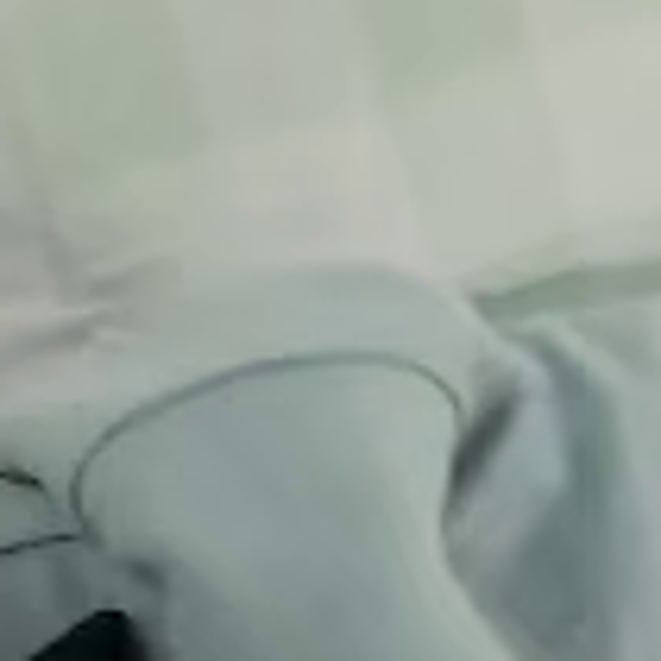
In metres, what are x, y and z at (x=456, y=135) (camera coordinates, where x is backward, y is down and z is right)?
(-0.324, -0.041, 0.026)

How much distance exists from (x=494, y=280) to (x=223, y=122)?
0.069 meters

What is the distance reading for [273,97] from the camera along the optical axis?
0.305 meters

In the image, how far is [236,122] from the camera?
301 millimetres

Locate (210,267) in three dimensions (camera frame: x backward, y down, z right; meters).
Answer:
(-0.296, -0.012, -0.023)

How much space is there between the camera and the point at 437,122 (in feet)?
1.058

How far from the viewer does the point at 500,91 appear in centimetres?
33.0

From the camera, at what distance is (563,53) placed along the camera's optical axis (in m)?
0.338

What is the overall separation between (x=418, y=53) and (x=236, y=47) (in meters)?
0.042

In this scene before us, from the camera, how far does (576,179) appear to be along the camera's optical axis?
0.338 m

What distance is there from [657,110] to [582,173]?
26mm

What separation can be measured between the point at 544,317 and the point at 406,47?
65mm

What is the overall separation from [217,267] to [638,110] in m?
0.110

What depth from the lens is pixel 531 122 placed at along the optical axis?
0.333m

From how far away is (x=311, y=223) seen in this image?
307 mm

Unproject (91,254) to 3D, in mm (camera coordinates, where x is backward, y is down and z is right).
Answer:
(-285, -14, -45)

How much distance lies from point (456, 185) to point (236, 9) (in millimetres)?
59

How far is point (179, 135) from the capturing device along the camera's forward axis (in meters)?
0.295
